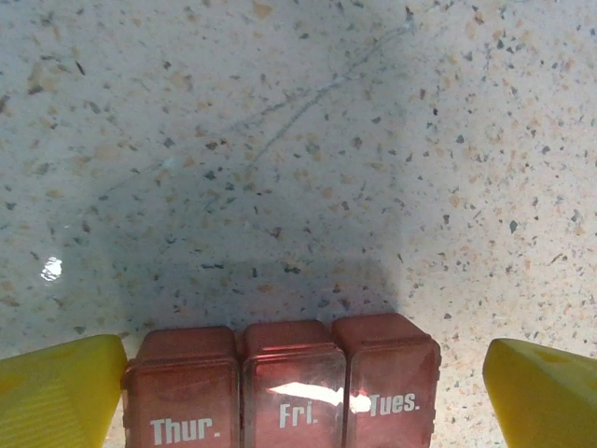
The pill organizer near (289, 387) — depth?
9.1 centimeters
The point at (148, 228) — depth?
10.1 centimeters
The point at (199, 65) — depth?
9.7 centimeters
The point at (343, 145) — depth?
10.9 centimeters
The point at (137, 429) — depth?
8.6 centimeters
